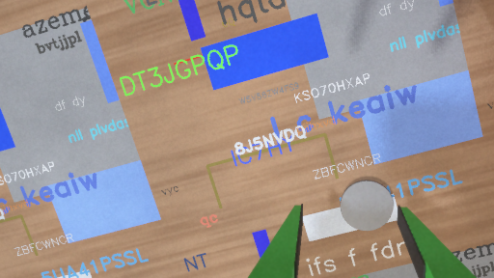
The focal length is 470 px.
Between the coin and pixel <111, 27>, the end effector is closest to the coin.
